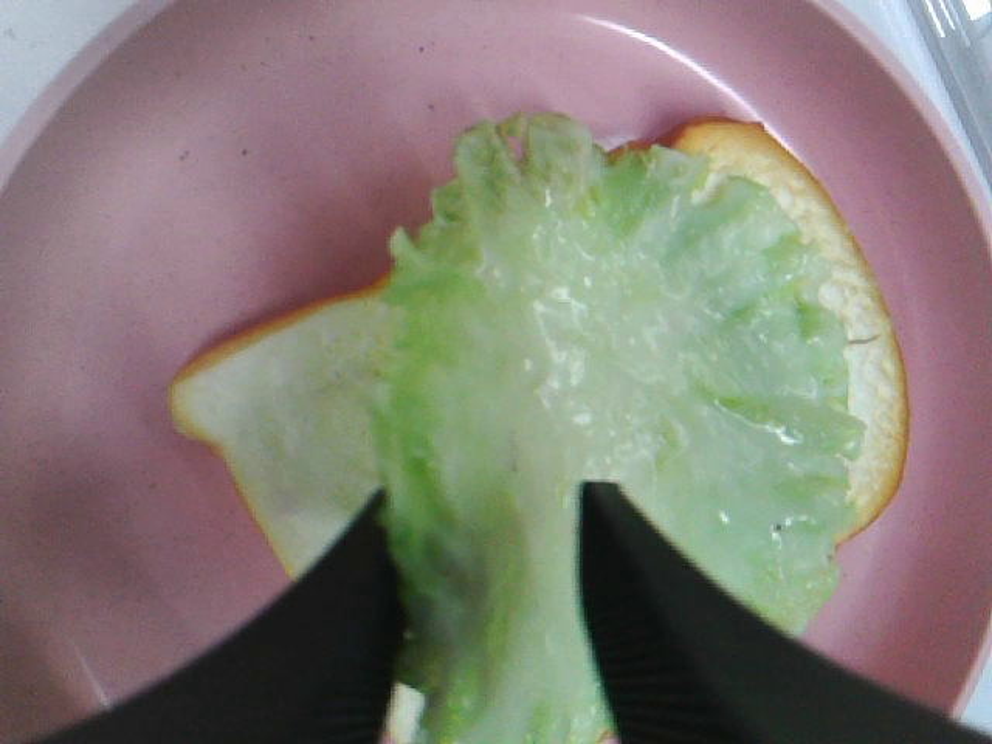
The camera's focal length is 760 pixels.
1. Is the gripper to the left of the bread slice at (x=296, y=420) in the image?
No.
2. Would the bread slice at (x=296, y=420) remain out ahead of the end effector after it moves 30 millimetres forward?
No.
3. What's the vertical misalignment between the gripper heading and the bread slice at (x=296, y=420), seen in the wrist cam? No need to be exact. Spell it out.
Thirteen millimetres up.
